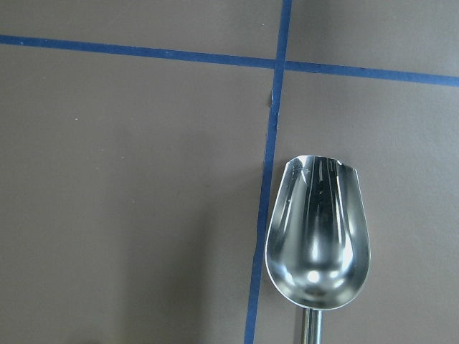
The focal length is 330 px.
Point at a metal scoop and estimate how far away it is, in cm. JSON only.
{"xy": [318, 245], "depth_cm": 33.1}
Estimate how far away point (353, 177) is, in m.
0.338
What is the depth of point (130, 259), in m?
0.357
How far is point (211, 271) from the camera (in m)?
0.353
